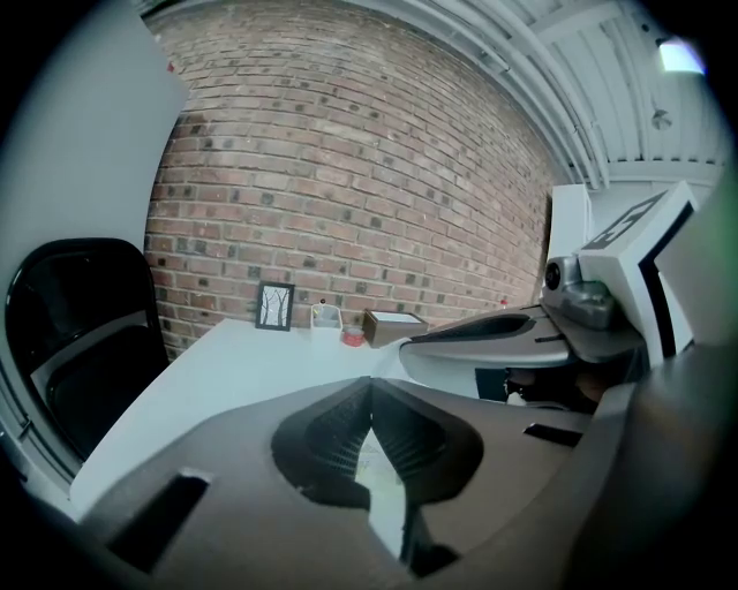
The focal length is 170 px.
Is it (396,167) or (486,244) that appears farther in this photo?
(486,244)

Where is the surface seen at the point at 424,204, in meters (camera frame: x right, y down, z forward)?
(0.215, -0.342, 0.618)

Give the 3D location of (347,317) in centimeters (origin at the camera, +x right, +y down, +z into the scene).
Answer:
(-8.0, 9.3, 62.8)

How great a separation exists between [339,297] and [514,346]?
56.2 cm

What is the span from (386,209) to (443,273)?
36.1cm

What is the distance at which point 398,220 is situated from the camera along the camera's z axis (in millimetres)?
602

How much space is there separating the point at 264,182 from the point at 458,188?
0.753m

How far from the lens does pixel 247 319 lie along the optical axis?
1.692 feet

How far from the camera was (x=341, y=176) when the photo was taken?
0.509 meters

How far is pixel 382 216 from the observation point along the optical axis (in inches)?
22.87

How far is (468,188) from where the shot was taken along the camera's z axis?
66.4 centimetres

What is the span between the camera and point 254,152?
0.403m

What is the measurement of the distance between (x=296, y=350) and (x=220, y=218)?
474 mm

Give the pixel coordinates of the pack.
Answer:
(375,468)

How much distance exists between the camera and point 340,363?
0.430 metres

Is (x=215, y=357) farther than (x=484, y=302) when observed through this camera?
No

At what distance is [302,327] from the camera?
578mm

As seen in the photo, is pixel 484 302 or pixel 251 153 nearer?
pixel 251 153
